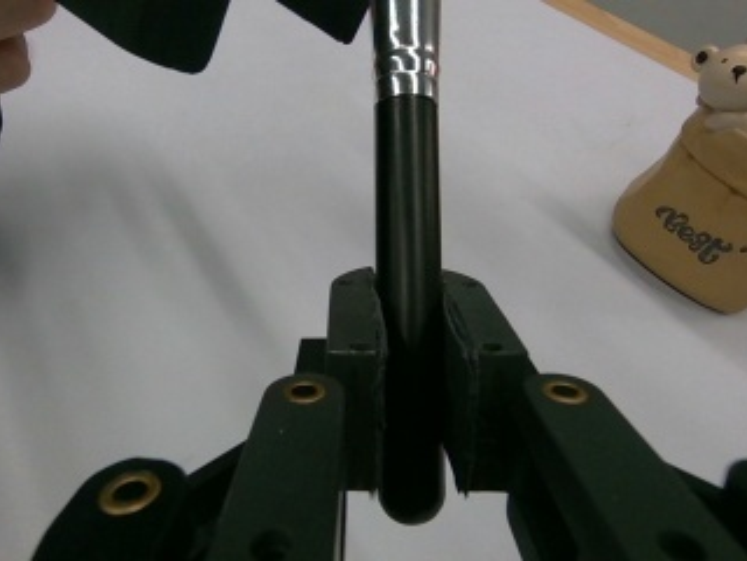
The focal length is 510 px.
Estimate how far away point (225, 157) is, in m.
0.284
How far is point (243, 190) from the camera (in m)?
0.268
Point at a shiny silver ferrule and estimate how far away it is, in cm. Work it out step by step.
Position in the image: (402, 57)
Endpoints: (374, 50), (437, 50)
Size in the image = 437 - 374 = 63 px
Actual size ≈ 1.0 cm
Depth = focal length * actual size / size in the image = 510 * 1.0 / 63 = 8.1 cm
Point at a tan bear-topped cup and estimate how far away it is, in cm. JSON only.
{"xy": [736, 213], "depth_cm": 20.4}
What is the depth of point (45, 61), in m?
0.333
